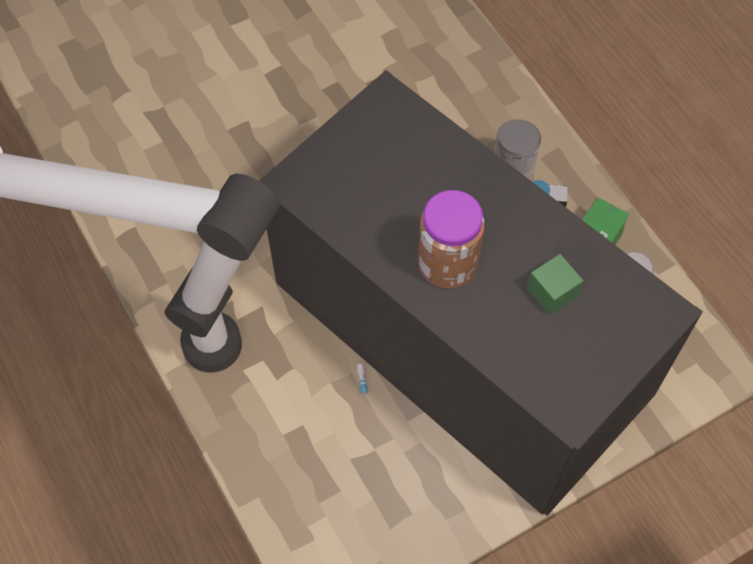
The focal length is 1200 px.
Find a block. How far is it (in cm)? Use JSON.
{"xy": [554, 284], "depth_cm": 141.7}
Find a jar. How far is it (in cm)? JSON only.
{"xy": [450, 239], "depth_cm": 135.6}
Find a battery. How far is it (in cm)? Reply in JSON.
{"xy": [362, 379], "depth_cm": 170.4}
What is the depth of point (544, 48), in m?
2.951
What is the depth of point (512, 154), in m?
1.742
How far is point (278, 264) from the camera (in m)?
1.709
